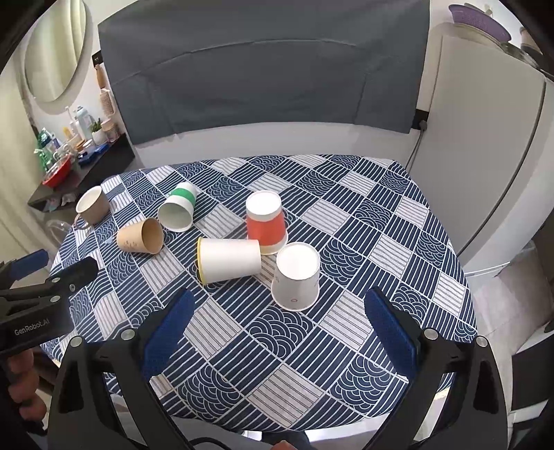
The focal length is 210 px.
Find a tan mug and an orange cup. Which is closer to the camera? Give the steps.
Tan mug: pixel (97, 207), depth ≈ 39.3 cm
Orange cup: pixel (266, 227), depth ≈ 31.3 cm
Comparison: 31.3 < 39.3
Answer: orange cup
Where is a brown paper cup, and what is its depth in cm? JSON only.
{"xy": [143, 236], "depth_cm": 33.6}
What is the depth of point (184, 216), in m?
0.386
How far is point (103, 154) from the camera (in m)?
0.562
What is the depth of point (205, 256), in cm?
27.9
